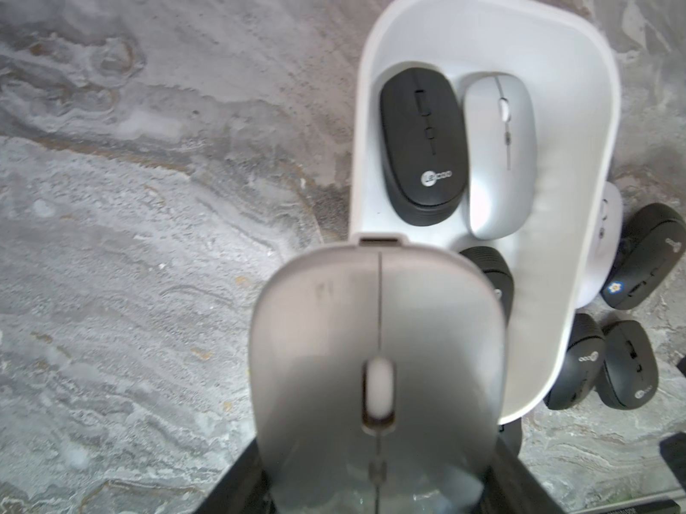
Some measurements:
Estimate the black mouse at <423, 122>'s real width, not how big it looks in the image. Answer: Roughly 2.3 inches
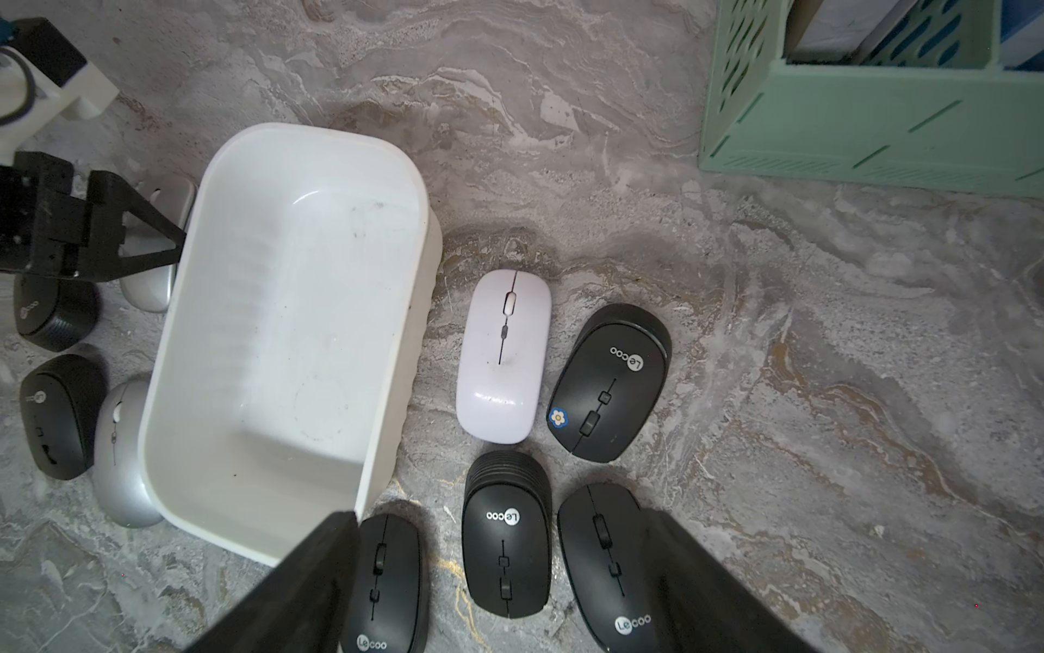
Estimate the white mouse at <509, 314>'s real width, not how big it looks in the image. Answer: Roughly 2.2 inches
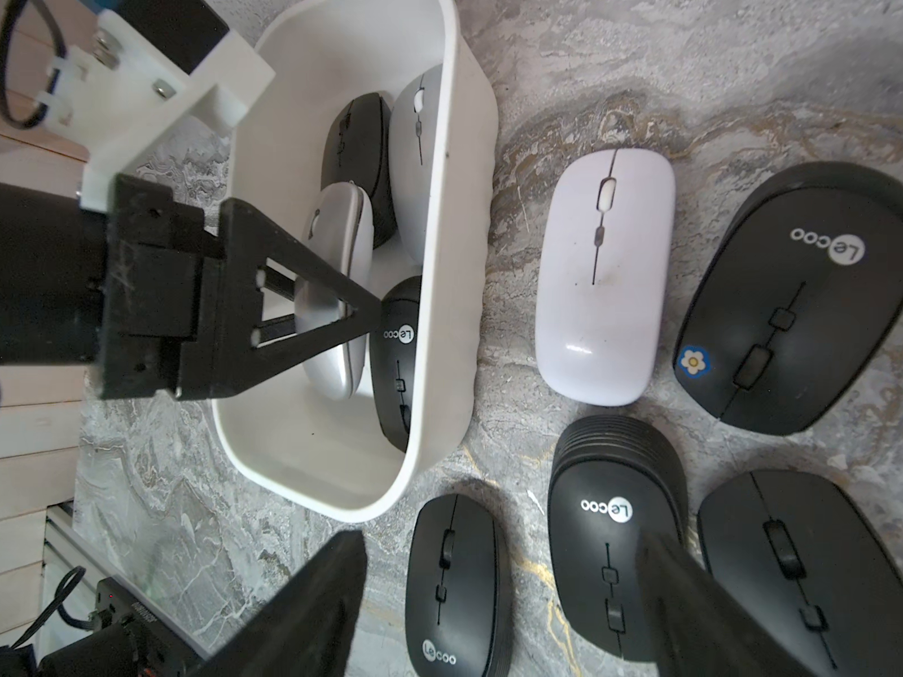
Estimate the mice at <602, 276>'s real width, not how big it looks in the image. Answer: Roughly 2.2 inches
